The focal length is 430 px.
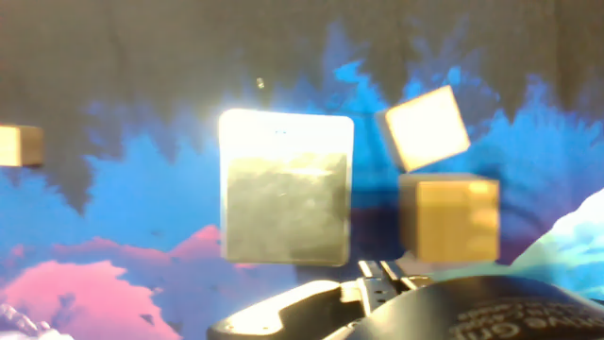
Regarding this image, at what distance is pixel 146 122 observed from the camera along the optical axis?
1.164ft

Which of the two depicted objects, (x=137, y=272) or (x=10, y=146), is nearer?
(x=10, y=146)

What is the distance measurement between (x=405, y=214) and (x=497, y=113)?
11.7 cm

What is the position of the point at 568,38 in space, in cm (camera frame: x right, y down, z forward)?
(21.7, -11.1, 35.6)

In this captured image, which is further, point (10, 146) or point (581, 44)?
point (581, 44)

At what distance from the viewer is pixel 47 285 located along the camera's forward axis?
365 mm

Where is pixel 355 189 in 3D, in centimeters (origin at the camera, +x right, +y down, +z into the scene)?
(4.1, 1.5, 36.5)

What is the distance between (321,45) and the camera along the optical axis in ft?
1.154

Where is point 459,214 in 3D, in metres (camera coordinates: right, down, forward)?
(0.110, 0.031, 0.311)

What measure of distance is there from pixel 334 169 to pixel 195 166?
117 millimetres

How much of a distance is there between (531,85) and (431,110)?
0.113 metres

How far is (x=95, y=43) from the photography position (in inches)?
13.65

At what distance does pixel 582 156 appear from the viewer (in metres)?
0.369

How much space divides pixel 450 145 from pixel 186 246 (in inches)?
9.07

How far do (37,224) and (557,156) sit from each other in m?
0.445

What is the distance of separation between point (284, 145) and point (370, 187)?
82 mm

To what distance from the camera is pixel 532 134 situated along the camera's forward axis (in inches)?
14.38

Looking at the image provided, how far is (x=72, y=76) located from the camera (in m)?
0.349

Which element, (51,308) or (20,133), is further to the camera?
(51,308)

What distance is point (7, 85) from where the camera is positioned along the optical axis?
348mm

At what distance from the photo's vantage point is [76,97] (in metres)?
0.351
